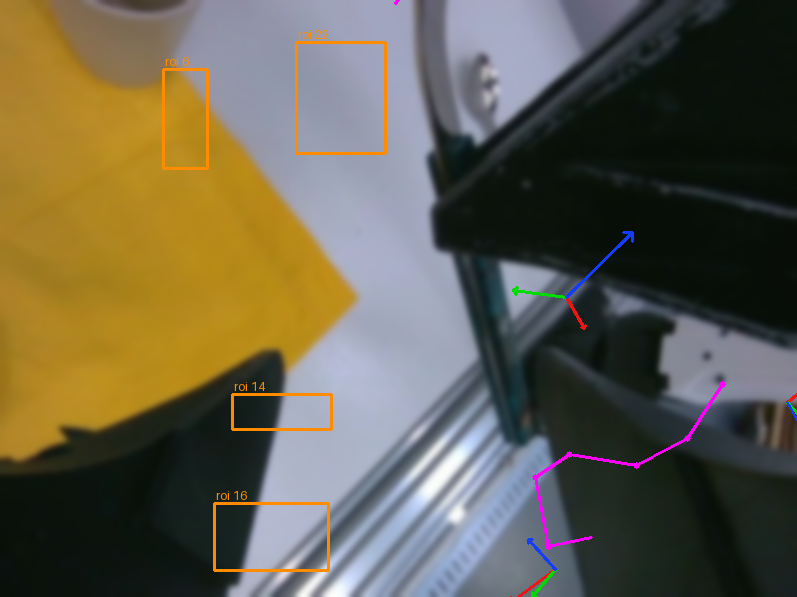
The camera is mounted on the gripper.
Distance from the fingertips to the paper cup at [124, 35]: 0.24 metres.
